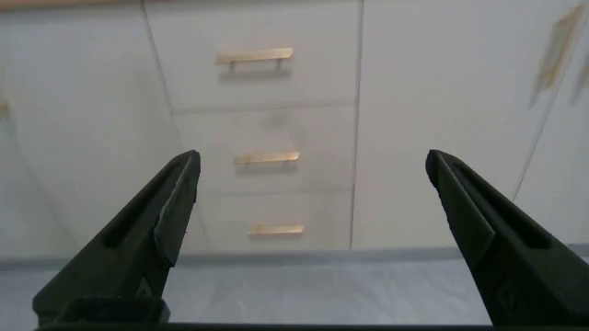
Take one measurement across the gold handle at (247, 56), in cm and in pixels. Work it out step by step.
True span ≈ 16.2 cm
Opposite edges: (216, 59), (292, 53)
Span in the image = sqrt((292 - 216)^2 + (59 - 53)^2) = 76 px
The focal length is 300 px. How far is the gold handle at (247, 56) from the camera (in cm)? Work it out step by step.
Depth = focal length * true span / span in the image = 300 * 16.2 / 76 = 63.9 cm
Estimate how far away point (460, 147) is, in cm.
76.9
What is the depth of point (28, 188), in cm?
83.8
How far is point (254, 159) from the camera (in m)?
0.773
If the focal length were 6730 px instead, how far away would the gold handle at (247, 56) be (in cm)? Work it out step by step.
Depth = focal length * true span / span in the image = 6730 * 16.2 / 76 = 1434.6 cm
